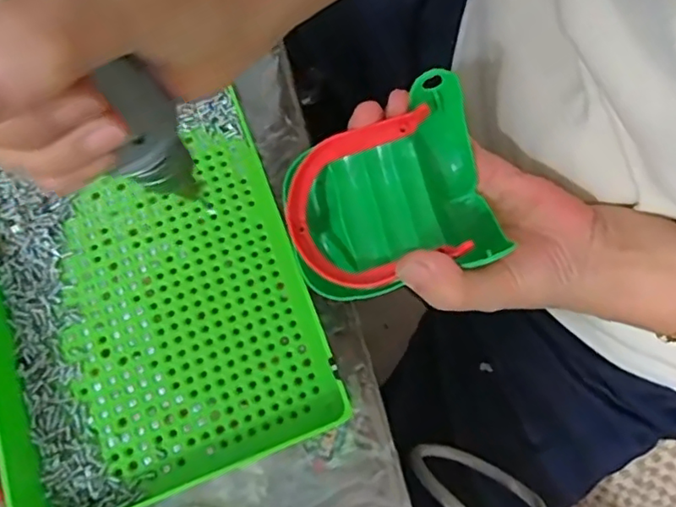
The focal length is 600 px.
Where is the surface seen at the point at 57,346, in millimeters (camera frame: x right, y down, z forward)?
(-139, 45, 320)

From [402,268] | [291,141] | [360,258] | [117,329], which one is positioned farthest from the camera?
[291,141]

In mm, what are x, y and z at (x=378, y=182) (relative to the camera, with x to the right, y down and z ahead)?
(20, -36, 295)

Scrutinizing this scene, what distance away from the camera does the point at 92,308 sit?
0.325m

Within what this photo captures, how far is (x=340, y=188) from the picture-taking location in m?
0.296

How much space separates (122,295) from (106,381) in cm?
4.3

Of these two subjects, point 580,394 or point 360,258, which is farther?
point 580,394

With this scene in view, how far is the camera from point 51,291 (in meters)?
0.327

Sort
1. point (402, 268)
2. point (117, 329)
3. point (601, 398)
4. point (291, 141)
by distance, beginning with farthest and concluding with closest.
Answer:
point (601, 398) > point (291, 141) > point (117, 329) > point (402, 268)

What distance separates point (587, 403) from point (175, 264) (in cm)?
30.4

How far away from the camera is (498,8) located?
34.7 cm

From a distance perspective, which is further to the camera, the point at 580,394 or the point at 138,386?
the point at 580,394

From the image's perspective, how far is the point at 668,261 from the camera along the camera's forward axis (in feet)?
0.932

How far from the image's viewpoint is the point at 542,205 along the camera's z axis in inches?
11.76

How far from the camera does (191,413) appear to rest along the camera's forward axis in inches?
12.14

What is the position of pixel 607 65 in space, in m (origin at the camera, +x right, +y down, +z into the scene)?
(0.120, -0.084, 0.249)

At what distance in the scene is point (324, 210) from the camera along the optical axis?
30.6 cm

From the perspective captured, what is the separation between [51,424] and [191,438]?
66 mm

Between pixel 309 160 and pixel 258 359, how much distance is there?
104 millimetres

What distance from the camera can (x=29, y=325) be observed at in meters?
0.321

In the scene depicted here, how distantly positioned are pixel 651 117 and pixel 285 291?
0.644 feet

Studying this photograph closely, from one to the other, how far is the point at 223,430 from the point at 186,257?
9.0 cm

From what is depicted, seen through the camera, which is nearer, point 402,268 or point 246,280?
point 402,268
